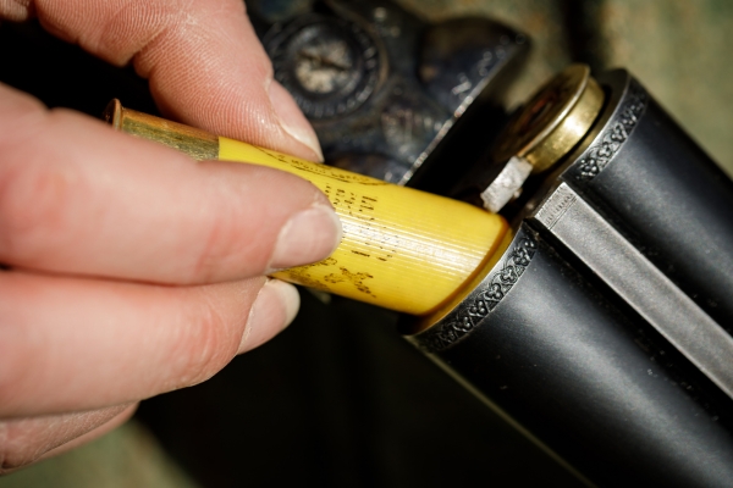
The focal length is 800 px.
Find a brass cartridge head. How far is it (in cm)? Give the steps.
Position in the image: (163, 132)
Opposite edges: (104, 111), (218, 151)
Apparent size = √((218 - 104)² + (151 - 111)²) = 121 px
Physical size ≈ 1.5 cm
Distance = focal length × physical size / apparent size = 800 × 1.5 / 121 = 9.9 cm
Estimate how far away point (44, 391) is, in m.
0.091
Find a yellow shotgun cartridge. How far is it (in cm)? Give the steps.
Position in the image: (373, 221)
Opposite edges: (105, 111), (483, 272)
Apparent size = √((483 - 105)² + (272 - 111)²) = 411 px
Physical size ≈ 5.5 cm
Distance = focal length × physical size / apparent size = 800 × 5.5 / 411 = 10.7 cm
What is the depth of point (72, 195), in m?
0.086
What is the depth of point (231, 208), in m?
0.093
